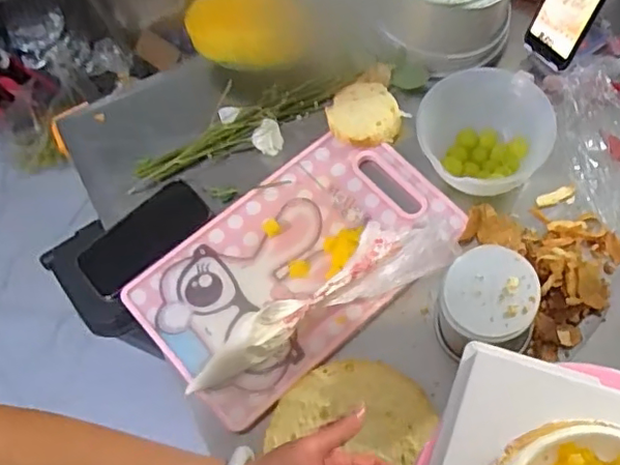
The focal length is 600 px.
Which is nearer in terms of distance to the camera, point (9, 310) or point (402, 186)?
point (402, 186)

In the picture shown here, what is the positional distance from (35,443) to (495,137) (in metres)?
0.552

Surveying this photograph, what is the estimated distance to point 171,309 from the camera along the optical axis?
728 mm

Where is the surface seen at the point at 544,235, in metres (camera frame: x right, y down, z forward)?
(0.283, 0.003, 0.683)

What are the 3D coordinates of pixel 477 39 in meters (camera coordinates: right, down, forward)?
(0.221, -0.251, 0.769)

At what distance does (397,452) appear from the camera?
23.66 inches

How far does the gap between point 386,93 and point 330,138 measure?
9.2 centimetres

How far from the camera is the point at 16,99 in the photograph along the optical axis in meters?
1.792

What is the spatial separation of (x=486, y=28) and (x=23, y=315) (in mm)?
1431

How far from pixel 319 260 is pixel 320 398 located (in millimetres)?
160

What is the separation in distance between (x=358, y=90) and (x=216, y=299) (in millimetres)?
320

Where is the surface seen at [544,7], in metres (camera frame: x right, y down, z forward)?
(0.308, -0.294, 0.754)

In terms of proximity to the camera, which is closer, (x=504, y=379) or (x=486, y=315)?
(x=504, y=379)

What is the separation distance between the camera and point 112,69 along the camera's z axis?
67.70 inches

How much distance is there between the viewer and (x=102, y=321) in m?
1.224

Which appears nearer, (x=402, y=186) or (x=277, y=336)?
(x=277, y=336)

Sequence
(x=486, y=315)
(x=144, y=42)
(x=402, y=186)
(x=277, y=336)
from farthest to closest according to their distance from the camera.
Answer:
(x=144, y=42), (x=402, y=186), (x=277, y=336), (x=486, y=315)

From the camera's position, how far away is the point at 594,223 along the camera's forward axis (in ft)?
2.223

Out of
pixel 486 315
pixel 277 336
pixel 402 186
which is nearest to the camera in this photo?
pixel 486 315

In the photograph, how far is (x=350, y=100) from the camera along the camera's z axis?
801mm

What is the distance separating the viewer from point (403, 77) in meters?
0.805

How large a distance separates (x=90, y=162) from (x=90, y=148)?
0.063 feet

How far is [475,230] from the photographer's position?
697 mm
